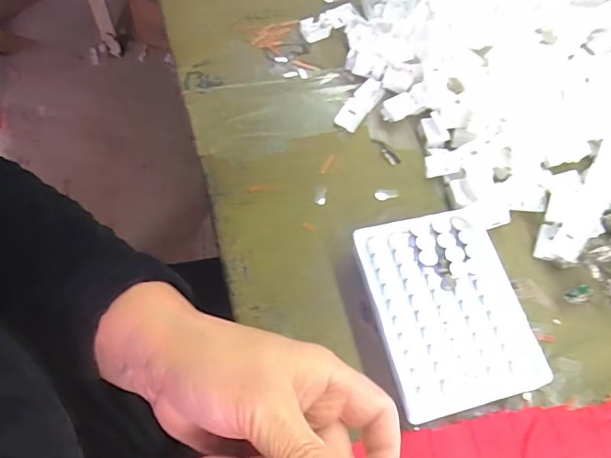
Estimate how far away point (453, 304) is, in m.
0.309
